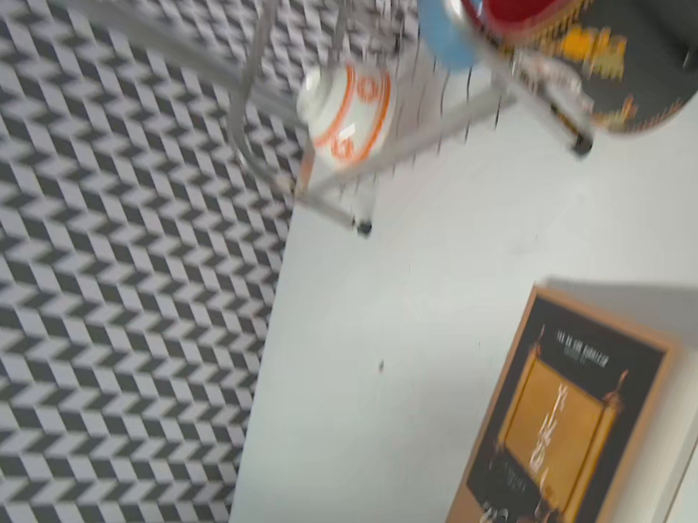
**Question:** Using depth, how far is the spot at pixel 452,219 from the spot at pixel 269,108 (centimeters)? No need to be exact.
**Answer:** 51

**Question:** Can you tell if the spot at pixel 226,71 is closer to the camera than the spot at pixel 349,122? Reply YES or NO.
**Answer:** NO

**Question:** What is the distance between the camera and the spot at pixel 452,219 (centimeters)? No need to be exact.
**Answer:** 43

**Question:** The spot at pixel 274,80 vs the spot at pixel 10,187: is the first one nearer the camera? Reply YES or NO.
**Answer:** NO

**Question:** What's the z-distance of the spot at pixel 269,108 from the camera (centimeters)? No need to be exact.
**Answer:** 85

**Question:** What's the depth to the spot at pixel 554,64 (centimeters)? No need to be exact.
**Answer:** 25

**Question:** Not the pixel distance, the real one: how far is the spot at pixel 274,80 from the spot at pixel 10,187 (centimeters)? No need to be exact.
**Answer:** 35

